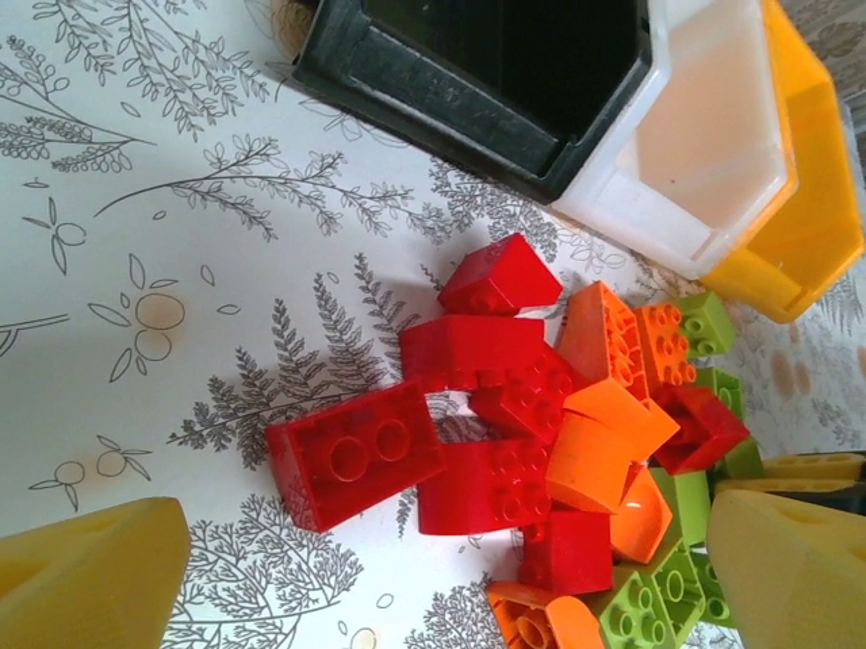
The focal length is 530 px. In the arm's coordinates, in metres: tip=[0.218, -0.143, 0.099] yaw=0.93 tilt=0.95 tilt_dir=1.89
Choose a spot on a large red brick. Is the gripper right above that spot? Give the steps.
Large red brick: at (355, 453)
Going straight down, the gripper lands at: (292, 505)
Gap right in the picture ≈ 0.017 m
Gap up in the picture ≈ 0.014 m
Picture right, in the arm's axes = (cos(yaw), sin(yaw)) = (cos(0.93), sin(0.93)) = (0.598, 0.802)
Picture up, in the arm's axes = (-sin(yaw), cos(yaw)) = (-0.802, 0.598)
Move = gap right × picture right + gap up × picture up = 0.017 × (0.598, 0.802) + 0.014 × (-0.802, 0.598) = (-0.001, 0.022) m
Target = tip + move = (0.218, -0.143) + (-0.001, 0.022) = (0.217, -0.121) m
Distance to move = √((-0.001)² + 0.022²) = 0.022 m
Lined up (within 0.02 m)? 0.022 ≥ 0.02, so no
